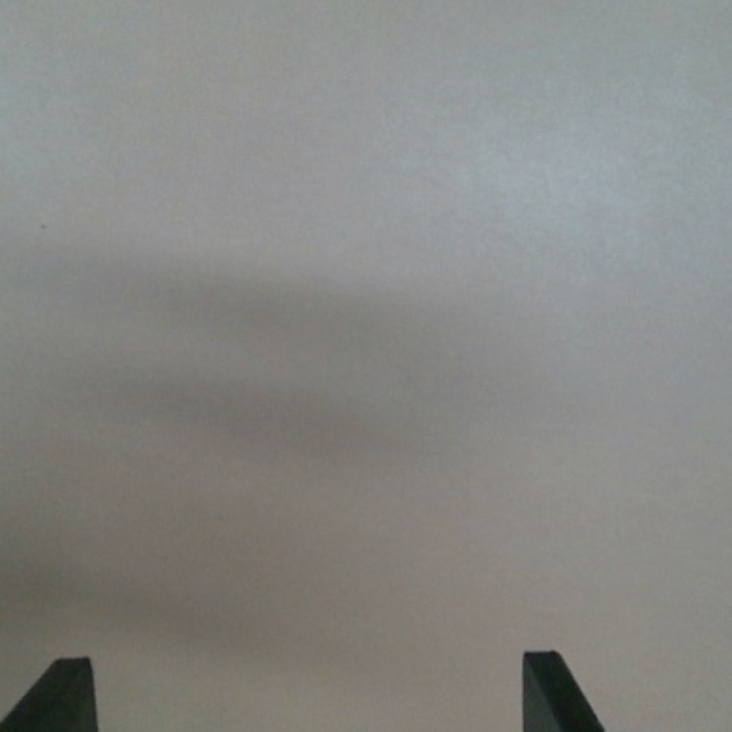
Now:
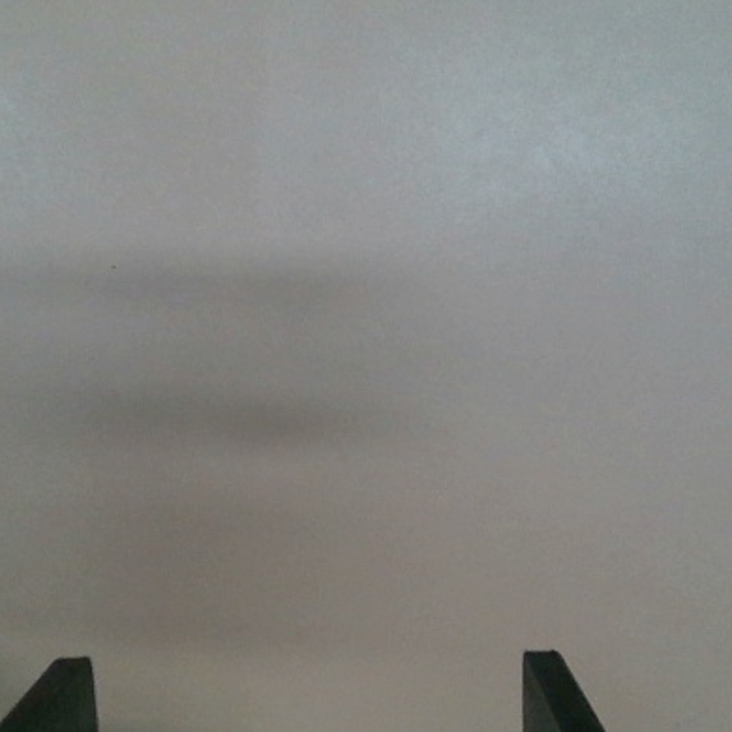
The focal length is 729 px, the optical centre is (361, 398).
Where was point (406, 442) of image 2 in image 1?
[307, 434]
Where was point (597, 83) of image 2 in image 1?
[524, 108]
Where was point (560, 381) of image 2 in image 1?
[461, 394]
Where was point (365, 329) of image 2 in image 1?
[278, 318]
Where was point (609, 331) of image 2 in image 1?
[513, 350]
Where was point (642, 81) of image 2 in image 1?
[567, 112]
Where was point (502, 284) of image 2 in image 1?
[414, 291]
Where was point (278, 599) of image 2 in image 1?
[168, 575]
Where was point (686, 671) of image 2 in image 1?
hidden
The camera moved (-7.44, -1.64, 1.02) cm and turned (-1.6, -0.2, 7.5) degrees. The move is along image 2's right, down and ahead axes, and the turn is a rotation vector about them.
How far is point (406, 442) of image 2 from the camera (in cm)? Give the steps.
Match in image 1: (307, 434)
Lens distortion: small
Without the rotation = (307, 434) rotated by (1.6, 0.2, -7.5) degrees = (313, 420)
Shift in x = 313 - 406 = -93 px
Pixels from centre = 313 - 361 = -48 px
Depth = (focal length * move right - pixels from centre * move ahead) / shift = (729 * (-7.44) - (-48) * 1.02) / (-93) = (-5423.76 - (-48.96)) / (-93) = -5374.8 / (-93) = 57.8 cm
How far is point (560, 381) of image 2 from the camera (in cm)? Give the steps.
Match in image 1: (461, 394)
Lens distortion: small
Without the rotation = (461, 394) rotated by (1.6, 0.2, -7.5) degrees = (461, 360)
Shift in x = 461 - 560 = -99 px
Pixels from centre = 461 - 361 = 100 px
Depth = (focal length * move right - pixels from centre * move ahead) / shift = (729 * (-7.44) - 100 * 1.02) / (-99) = (-5423.76 - 102) / (-99) = -5525.76 / (-99) = 55.8 cm
